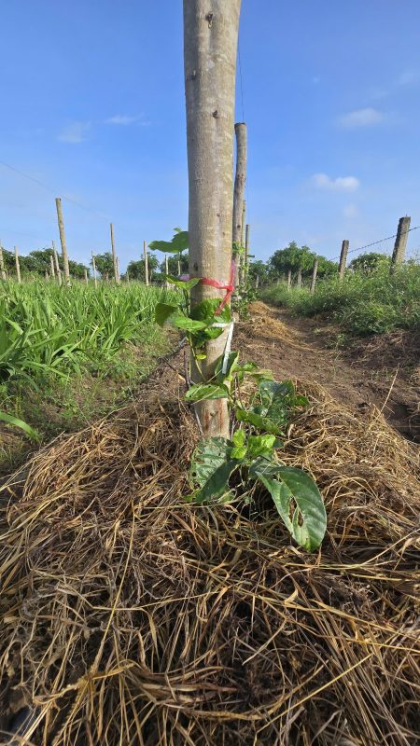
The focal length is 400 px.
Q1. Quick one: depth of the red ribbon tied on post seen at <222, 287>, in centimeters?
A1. About 85.7 centimeters from the camera.

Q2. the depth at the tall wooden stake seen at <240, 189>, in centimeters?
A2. Approximately 391.6 centimeters.

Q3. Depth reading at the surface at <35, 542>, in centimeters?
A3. Somewhere near 74.9 centimeters.

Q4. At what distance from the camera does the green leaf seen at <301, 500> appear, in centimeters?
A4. Roughly 68.2 centimeters from the viewpoint.

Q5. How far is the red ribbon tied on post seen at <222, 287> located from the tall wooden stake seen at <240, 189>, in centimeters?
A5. roughly 345.9 centimeters

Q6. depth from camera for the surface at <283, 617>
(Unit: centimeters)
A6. Estimated at 60.8 centimeters.

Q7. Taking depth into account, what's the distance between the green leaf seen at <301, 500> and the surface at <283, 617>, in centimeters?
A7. roughly 17.6 centimeters

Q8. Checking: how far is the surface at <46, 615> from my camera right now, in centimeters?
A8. Close to 63.4 centimeters.

